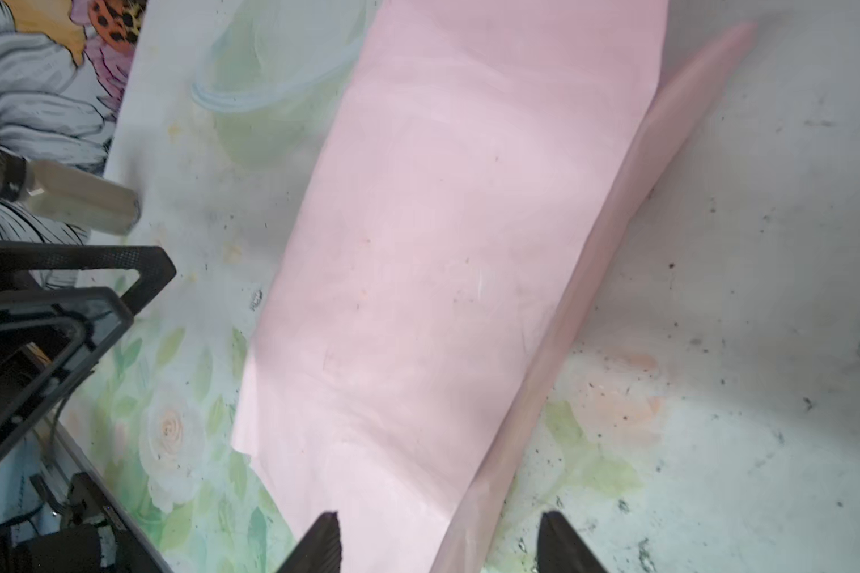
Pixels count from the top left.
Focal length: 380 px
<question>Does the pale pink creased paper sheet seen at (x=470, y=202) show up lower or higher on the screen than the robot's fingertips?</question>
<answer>Higher.</answer>
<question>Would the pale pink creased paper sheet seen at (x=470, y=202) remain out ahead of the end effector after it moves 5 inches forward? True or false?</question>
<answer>False.</answer>
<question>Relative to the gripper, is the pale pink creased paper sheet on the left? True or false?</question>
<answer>False.</answer>
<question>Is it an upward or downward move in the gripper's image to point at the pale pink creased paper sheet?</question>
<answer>up</answer>
